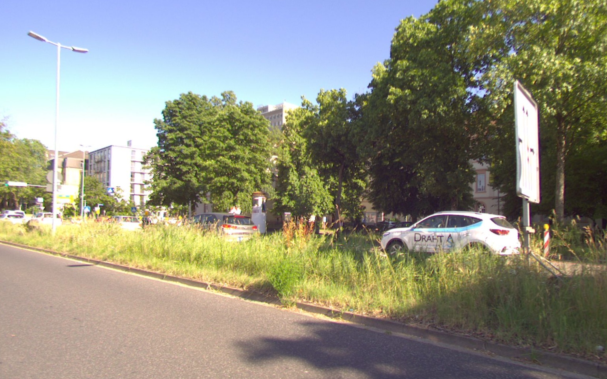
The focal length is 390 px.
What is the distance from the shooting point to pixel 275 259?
7.32 metres

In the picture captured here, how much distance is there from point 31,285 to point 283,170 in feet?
168

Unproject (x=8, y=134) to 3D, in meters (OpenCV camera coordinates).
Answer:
(-26.36, -4.79, 36.95)

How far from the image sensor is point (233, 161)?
3818 cm

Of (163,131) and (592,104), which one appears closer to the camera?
(592,104)

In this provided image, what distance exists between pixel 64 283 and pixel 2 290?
1040 mm

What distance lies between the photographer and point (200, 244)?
9.97m

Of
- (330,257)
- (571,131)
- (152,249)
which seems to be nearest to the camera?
(330,257)

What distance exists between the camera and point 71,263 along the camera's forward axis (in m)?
12.5

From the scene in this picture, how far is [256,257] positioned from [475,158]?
54.7ft

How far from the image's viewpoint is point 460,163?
21.8 meters

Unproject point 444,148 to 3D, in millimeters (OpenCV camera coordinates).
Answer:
(8132, -2302, 22443)

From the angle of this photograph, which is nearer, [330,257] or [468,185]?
[330,257]

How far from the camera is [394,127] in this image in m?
21.7

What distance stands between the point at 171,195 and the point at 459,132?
35629 millimetres

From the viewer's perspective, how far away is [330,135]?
26715 mm

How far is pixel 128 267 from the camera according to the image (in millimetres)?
10357

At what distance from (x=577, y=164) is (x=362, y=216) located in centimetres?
1709

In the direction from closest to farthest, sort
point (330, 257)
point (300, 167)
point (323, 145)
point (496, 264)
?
point (496, 264) < point (330, 257) < point (323, 145) < point (300, 167)

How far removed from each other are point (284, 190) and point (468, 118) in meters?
40.7

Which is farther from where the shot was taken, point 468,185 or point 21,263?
point 468,185

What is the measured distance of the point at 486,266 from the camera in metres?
5.58

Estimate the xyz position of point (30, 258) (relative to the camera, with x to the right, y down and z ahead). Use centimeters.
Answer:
(-957, 236, 1429)
